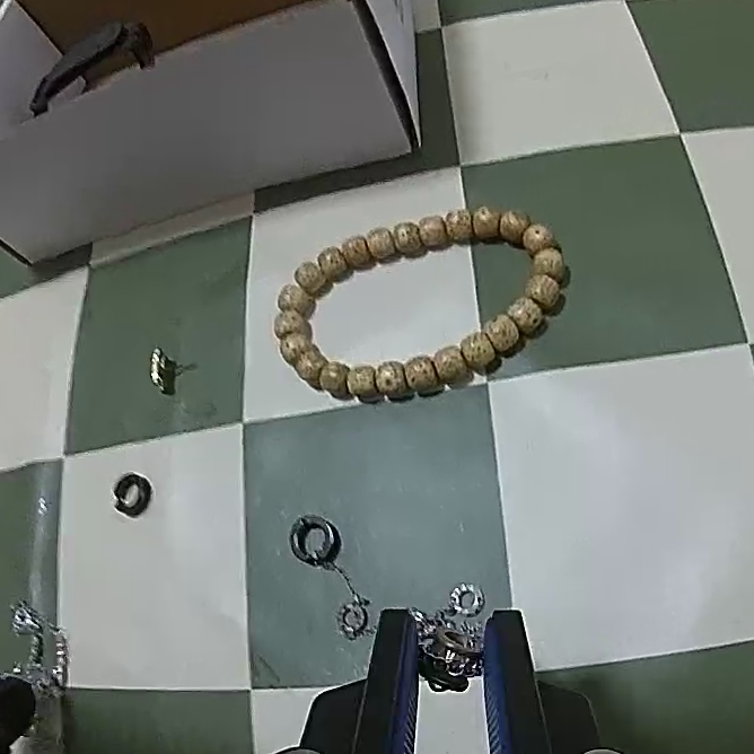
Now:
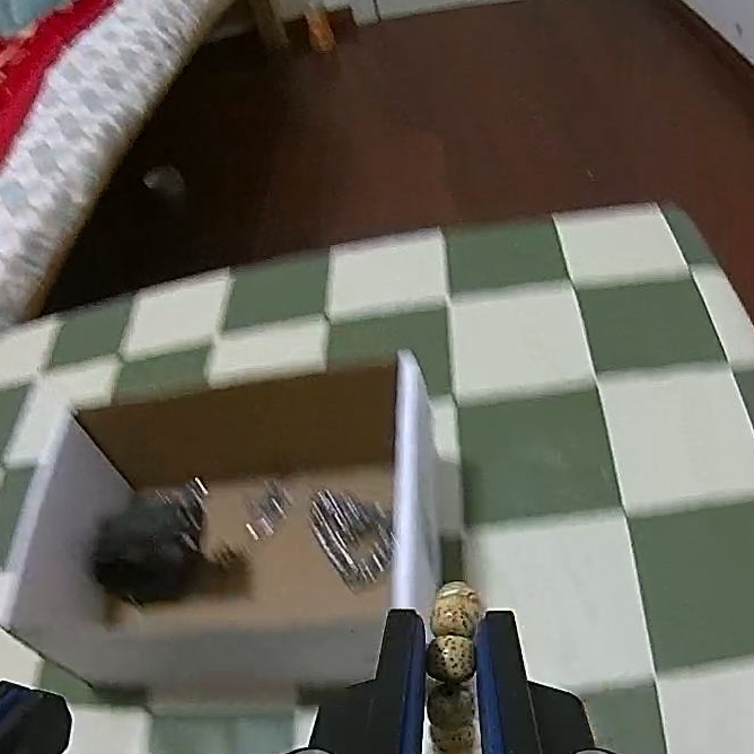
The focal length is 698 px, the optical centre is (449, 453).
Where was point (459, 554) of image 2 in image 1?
[438, 41]
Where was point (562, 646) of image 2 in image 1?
[565, 106]
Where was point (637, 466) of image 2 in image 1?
out of view
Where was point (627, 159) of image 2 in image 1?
out of view
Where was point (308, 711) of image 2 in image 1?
[266, 212]
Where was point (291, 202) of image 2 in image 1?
out of view
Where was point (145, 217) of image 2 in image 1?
out of view
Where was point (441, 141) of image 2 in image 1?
out of view
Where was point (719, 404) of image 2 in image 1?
out of view
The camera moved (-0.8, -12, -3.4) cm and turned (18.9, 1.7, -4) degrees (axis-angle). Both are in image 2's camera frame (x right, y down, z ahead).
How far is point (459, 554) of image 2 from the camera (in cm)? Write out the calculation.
In image 1: (438, 41)
Lens distortion: too large to triangulate
Depth: about 31.1 cm
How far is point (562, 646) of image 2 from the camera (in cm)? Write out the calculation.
In image 1: (565, 106)
Lens distortion: too large to triangulate
Depth: about 27.8 cm
